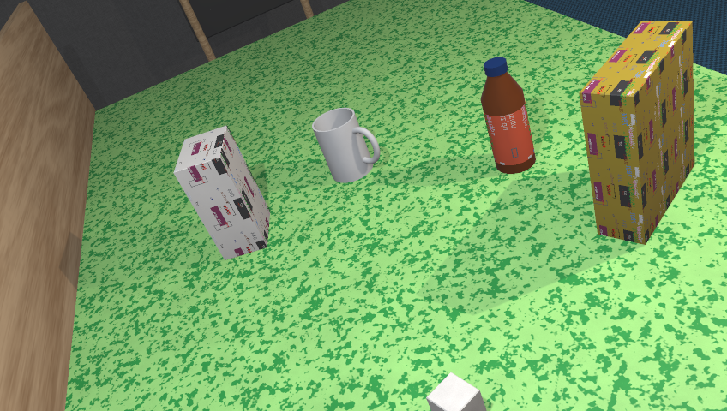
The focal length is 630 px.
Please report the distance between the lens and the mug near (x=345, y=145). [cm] It's roughly 97.6 cm from the lens.
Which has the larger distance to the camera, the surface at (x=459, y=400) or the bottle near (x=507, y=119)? The bottle near (x=507, y=119) is further away.
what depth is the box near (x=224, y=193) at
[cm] Looks like 88.1 cm.
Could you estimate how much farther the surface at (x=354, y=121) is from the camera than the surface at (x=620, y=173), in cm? Looks like 30.5 cm.
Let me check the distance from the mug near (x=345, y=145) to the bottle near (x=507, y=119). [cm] ~25.8 cm
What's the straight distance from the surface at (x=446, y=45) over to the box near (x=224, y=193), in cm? roughly 66.0 cm
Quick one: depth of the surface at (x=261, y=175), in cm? Around 112.5 cm.
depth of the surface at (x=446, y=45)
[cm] It's roughly 132.6 cm from the lens.
